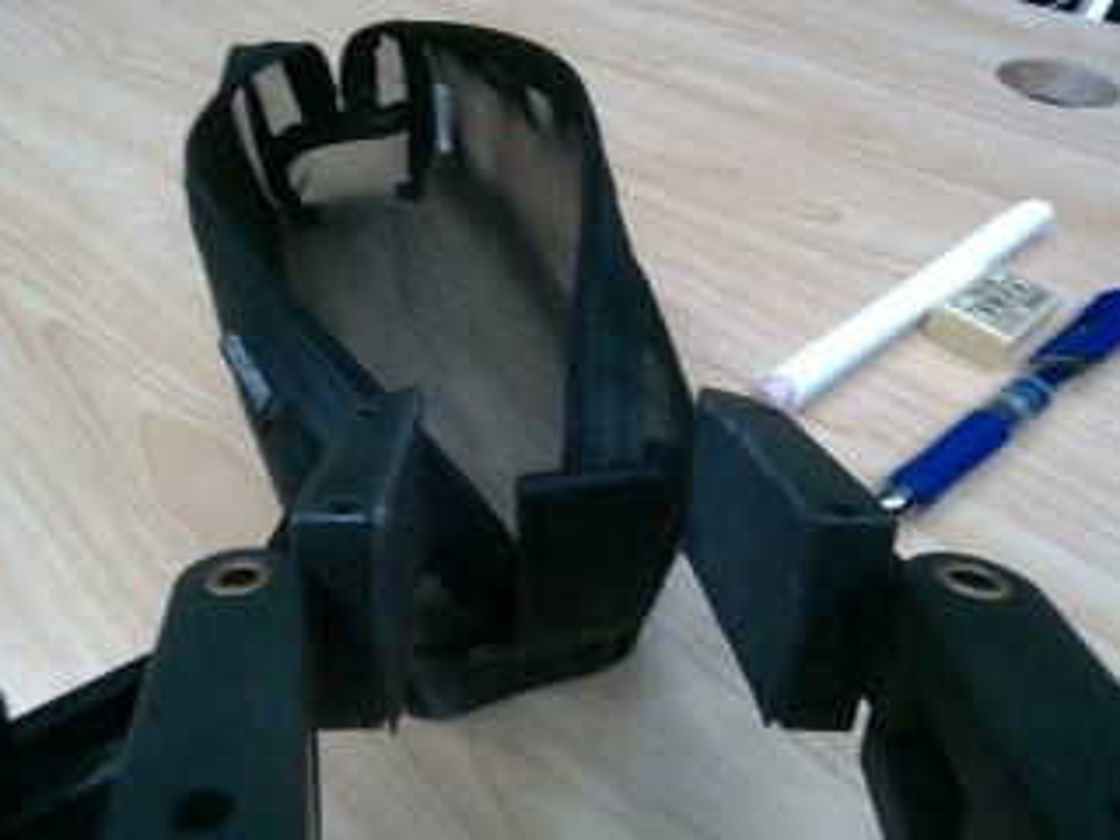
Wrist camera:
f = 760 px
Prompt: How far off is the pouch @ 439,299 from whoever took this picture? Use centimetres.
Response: It's about 24.5 cm away.

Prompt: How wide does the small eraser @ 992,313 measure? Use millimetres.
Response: About 21 mm.

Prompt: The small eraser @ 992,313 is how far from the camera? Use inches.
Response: Roughly 8.6 in from the viewpoint.

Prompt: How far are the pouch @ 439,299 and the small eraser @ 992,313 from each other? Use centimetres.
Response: Estimated: 16.4 cm.

